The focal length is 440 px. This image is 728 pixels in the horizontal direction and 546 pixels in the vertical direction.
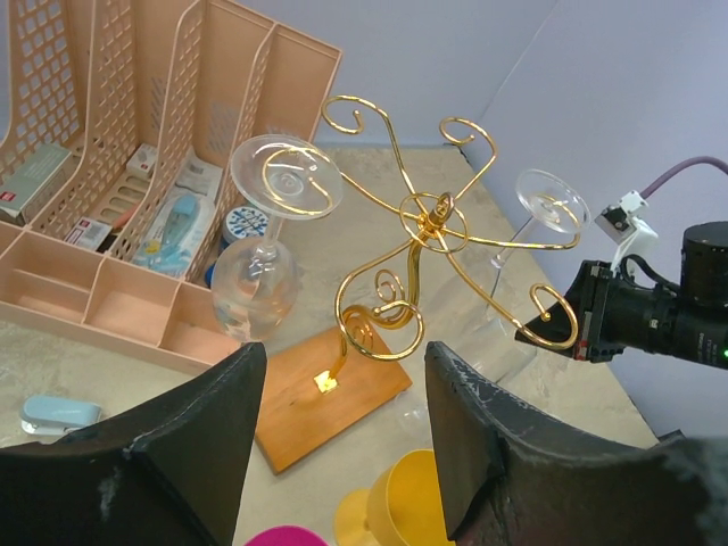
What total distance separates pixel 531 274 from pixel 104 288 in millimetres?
713

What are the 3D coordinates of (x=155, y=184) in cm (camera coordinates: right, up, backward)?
(-26.3, 11.3, -54.0)

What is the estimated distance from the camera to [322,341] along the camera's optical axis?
1.906ft

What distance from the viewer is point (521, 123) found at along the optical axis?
3.042ft

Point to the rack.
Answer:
(415,216)

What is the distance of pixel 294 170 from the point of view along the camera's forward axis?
27.4 centimetres

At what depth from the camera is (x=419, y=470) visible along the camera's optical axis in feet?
1.348

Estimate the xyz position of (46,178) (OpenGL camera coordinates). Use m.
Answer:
(-0.388, 0.118, -0.524)

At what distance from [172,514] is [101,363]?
49.0cm

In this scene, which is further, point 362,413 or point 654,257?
point 654,257

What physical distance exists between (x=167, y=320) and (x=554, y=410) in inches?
22.51

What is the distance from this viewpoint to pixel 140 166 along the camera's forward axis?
63.3cm

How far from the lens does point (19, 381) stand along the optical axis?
0.447m

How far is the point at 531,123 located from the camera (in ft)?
2.972

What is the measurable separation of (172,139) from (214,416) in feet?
1.749

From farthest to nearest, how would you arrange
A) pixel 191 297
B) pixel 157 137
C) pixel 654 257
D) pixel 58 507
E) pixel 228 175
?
pixel 654 257 → pixel 157 137 → pixel 228 175 → pixel 191 297 → pixel 58 507

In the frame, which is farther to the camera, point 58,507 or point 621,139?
point 621,139

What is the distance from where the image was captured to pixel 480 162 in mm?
1027
